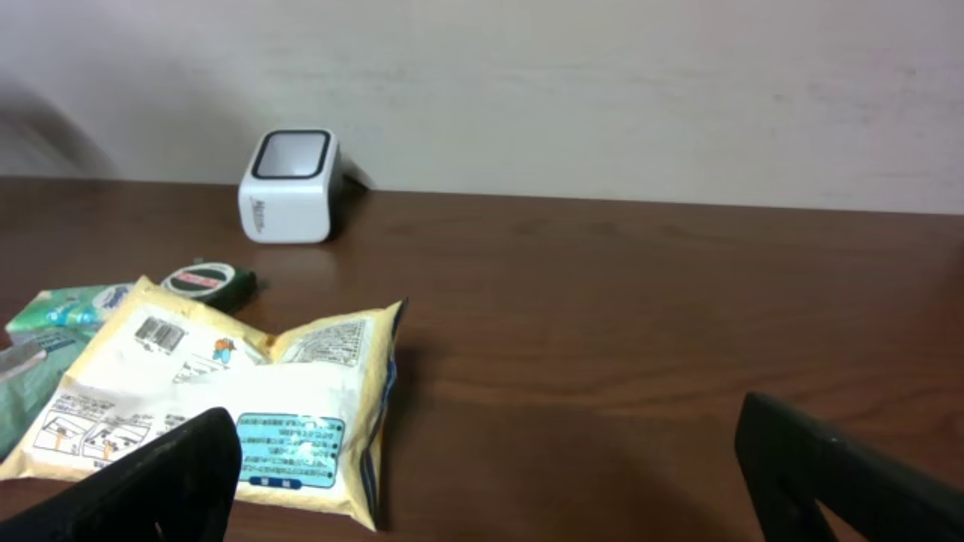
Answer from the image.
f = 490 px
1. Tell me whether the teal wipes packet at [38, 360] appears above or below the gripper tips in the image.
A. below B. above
B
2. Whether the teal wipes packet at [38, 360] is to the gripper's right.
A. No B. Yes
A
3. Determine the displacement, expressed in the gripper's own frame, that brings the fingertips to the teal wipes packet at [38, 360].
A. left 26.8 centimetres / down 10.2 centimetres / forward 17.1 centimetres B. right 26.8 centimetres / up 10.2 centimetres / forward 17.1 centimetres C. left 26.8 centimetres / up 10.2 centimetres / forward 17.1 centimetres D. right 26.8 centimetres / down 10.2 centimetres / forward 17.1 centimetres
A
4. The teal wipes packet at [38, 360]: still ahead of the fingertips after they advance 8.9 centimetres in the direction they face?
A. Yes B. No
A
